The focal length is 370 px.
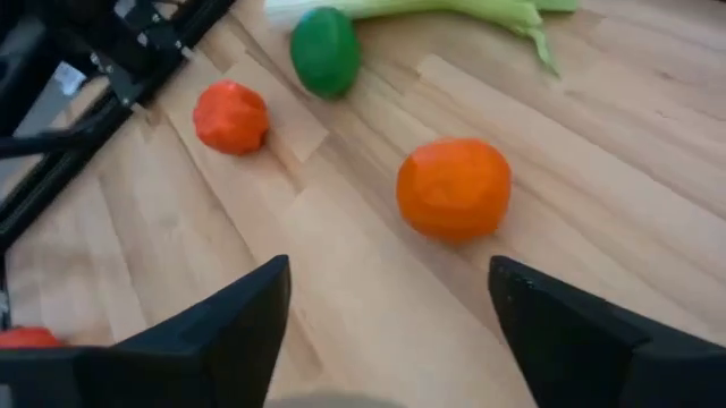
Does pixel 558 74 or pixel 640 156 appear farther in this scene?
pixel 558 74

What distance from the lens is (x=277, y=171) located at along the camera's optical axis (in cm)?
37.5

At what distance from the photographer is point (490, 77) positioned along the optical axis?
312 mm

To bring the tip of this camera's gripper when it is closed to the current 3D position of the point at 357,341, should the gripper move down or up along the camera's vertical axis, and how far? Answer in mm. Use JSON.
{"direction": "down", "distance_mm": 84}

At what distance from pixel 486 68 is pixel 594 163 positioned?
12.2 cm

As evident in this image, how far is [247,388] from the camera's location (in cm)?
7.5

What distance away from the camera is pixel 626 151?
248 mm

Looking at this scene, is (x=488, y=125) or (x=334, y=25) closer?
(x=488, y=125)

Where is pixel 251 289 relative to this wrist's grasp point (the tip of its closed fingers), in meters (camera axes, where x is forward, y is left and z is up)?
(-0.028, 0.034, 0.000)

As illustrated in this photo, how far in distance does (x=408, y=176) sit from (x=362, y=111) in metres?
0.140

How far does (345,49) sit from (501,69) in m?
0.140

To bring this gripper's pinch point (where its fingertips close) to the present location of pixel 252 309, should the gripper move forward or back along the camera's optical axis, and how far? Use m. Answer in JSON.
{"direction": "back", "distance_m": 0.034}

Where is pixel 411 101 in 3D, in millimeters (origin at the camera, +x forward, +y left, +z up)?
(337, -47, 97)

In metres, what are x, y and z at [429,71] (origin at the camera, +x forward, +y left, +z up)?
(0.340, -0.065, 0.126)

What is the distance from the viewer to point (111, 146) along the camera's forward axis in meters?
0.529

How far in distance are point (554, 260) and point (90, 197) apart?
56.9 cm

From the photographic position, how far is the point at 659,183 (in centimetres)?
23.4

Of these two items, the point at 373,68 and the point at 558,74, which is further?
the point at 373,68

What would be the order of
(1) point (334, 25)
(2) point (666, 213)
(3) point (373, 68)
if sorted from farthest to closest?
(3) point (373, 68)
(1) point (334, 25)
(2) point (666, 213)

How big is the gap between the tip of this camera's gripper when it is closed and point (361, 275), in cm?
19.2

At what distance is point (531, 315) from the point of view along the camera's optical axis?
0.278 feet

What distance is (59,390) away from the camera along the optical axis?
3.6 centimetres

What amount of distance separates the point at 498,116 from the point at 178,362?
0.297 metres

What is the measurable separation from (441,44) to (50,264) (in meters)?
0.562

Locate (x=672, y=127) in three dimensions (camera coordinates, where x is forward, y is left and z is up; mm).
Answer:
(242, -208, 53)

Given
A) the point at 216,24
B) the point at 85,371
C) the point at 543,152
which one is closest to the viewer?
the point at 85,371

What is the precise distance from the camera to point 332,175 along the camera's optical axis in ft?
1.131
